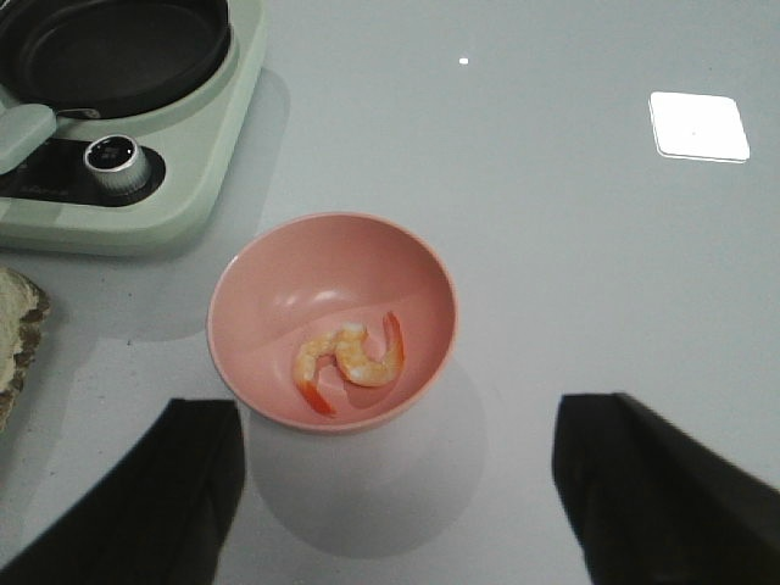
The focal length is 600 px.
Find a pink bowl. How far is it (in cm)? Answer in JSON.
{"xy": [323, 271], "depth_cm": 37.2}
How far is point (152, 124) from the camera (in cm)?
39.8
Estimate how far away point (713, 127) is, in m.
0.487
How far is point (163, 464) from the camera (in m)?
0.089
